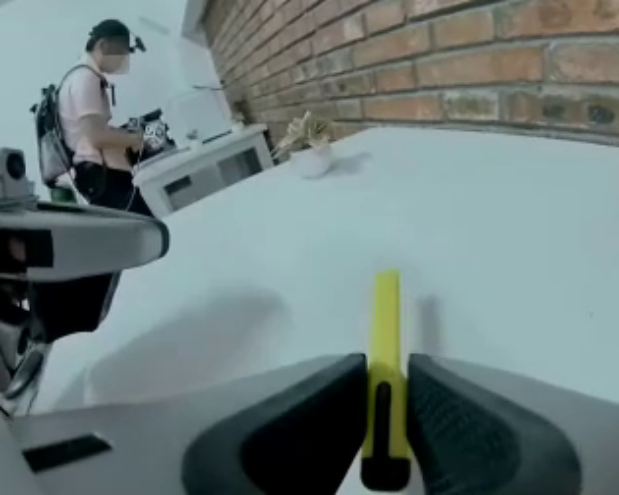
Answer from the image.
the yellow utility knife at (386, 315) vs point (244, 222), which is further away
Reply in plain English.
Of the yellow utility knife at (386, 315) and point (244, 222), the one sitting further away is point (244, 222).
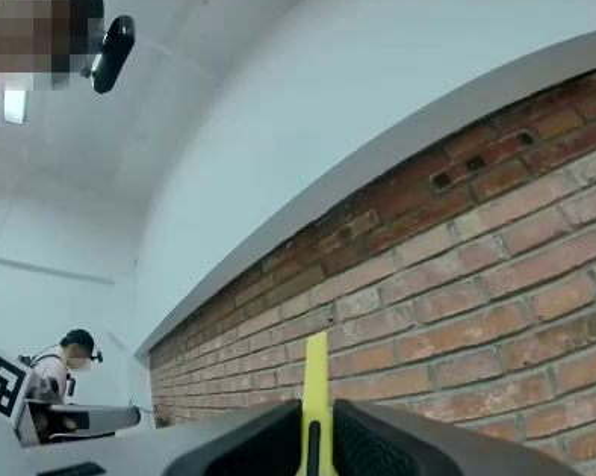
point (141, 248) vs the knife at (315, 395), which is further away
Reply in plain English.
Of point (141, 248) and the knife at (315, 395), the one sitting further away is point (141, 248).
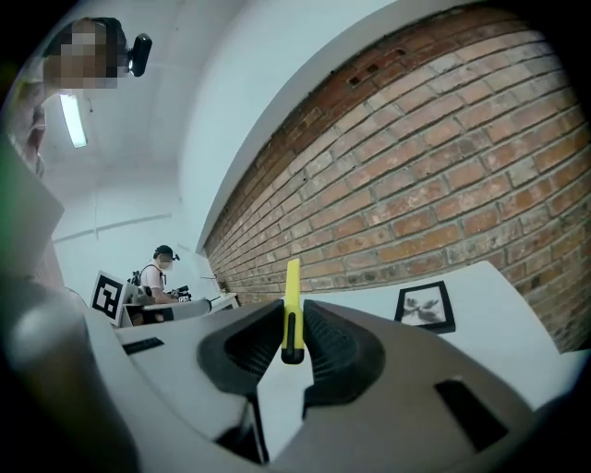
point (246, 170) vs the knife at (292, 296), which is further away
Reply in plain English.
Of point (246, 170) and the knife at (292, 296), the one sitting further away is point (246, 170).
